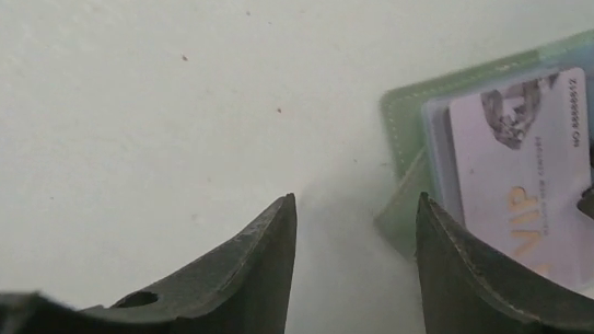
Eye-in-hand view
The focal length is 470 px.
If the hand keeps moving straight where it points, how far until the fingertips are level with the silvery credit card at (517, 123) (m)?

That'd be 0.030 m.

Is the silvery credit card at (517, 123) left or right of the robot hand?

Right, no doubt.

